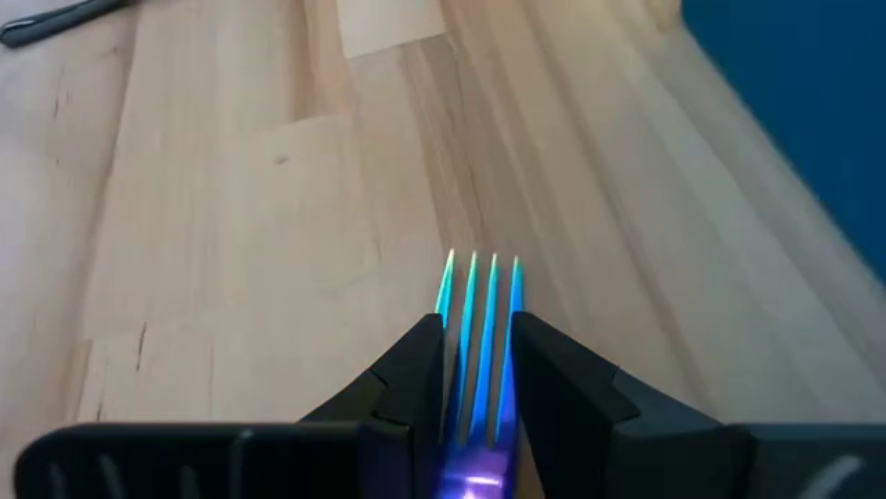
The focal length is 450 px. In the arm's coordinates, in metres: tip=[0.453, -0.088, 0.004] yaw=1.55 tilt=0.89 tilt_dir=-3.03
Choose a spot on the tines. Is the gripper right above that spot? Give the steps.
Tines: pixel (481, 404)
Going straight down, the gripper lands at: (485, 336)
Error right in the picture ~ -0.002 m
Error up in the picture ~ -0.016 m
Picture right, in the arm's axes = (cos(yaw), sin(yaw)) = (cos(1.55), sin(1.55)) = (0.021, 1.000)
Picture up, in the arm's axes = (-sin(yaw), cos(yaw)) = (-1.000, 0.021)
Move = error right * picture right + error up * picture up = -0.002 * (0.021, 1.000) + (-0.016) * (-1.000, 0.021) = (0.016, -0.002) m
Goal = tip + move = (0.453, -0.088) + (0.016, -0.002) = (0.469, -0.090) m
Length of the move = sqrt(0.016**2 + (-0.002)**2) = 0.016 m
Lined up (within 0.02 m)? 0.016 < 0.02, so yes
